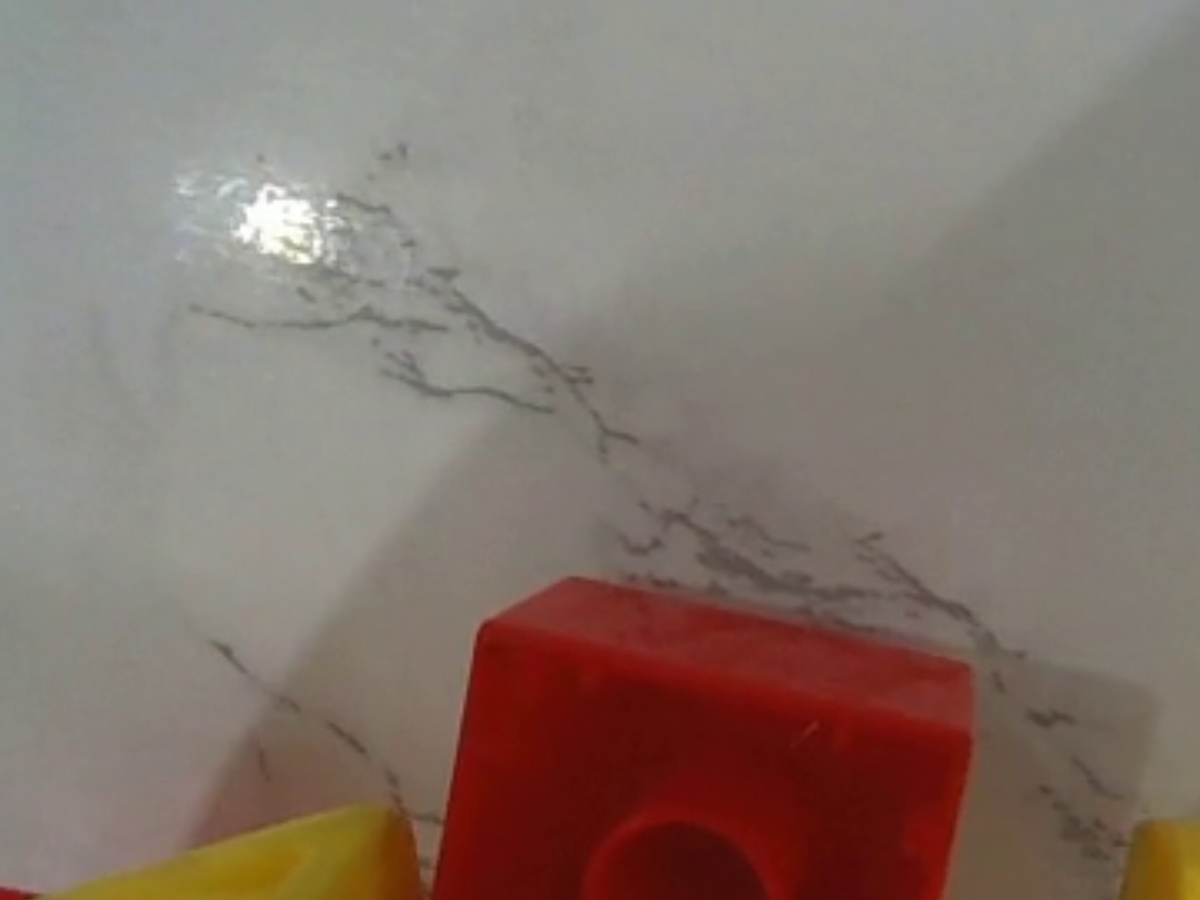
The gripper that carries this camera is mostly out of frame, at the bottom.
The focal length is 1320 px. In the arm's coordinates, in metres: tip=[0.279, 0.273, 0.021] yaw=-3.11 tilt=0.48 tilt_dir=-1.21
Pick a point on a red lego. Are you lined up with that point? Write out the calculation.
Red lego: at (705, 801)
Where the gripper would land: (774, 883)
Error right in the picture ≈ -0.003 m
Error up in the picture ≈ 0.009 m
Picture right, in the arm's axes = (cos(yaw), sin(yaw)) = (cos(-3.11), sin(-3.11)) = (-1.000, -0.032)
Picture up, in the arm's axes = (-sin(yaw), cos(yaw)) = (0.032, -1.000)
Move = error right · picture right + error up · picture up = -0.003 · (-1.000, -0.032) + 0.009 · (0.032, -1.000) = (0.003, -0.009) m
New position = tip + move = (0.279, 0.273) + (0.003, -0.009) = (0.282, 0.264) m
Distance to move = √(0.003² + (-0.009)²) = 0.009 m
Lined up (within 0.02 m)? 0.009 < 0.02, so yes
